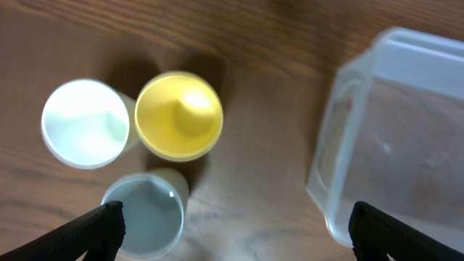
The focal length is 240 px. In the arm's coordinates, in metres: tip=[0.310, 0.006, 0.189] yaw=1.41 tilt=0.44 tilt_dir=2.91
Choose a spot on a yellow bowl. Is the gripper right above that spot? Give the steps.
Yellow bowl: at (177, 106)
Spot straight below the gripper: (227, 156)
Error right in the picture ≈ -0.061 m
Error up in the picture ≈ 0.061 m
Picture right, in the arm's axes = (cos(yaw), sin(yaw)) = (cos(1.41), sin(1.41)) = (0.160, 0.987)
Picture up, in the arm's axes = (-sin(yaw), cos(yaw)) = (-0.987, 0.160)
Move = error right × picture right + error up × picture up = -0.061 × (0.160, 0.987) + 0.061 × (-0.987, 0.160) = (-0.070, -0.050) m
Goal = tip + move = (0.310, 0.006) + (-0.070, -0.050) = (0.240, -0.044) m
Distance to move = √((-0.070)² + (-0.050)²) = 0.086 m
Lined up (within 0.02 m)? 0.086 ≥ 0.02, so no
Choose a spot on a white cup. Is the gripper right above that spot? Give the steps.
White cup: at (89, 133)
Spot straight below the gripper: (227, 156)
Error right in the picture ≈ -0.148 m
Error up in the picture ≈ 0.029 m
Picture right, in the arm's axes = (cos(yaw), sin(yaw)) = (cos(1.41), sin(1.41)) = (0.160, 0.987)
Picture up, in the arm's axes = (-sin(yaw), cos(yaw)) = (-0.987, 0.160)
Move = error right × picture right + error up × picture up = -0.148 × (0.160, 0.987) + 0.029 × (-0.987, 0.160) = (-0.052, -0.141) m
Goal = tip + move = (0.310, 0.006) + (-0.052, -0.141) = (0.258, -0.135) m
Distance to move = √((-0.052)² + (-0.141)²) = 0.150 m
Lined up (within 0.02 m)? 0.150 ≥ 0.02, so no
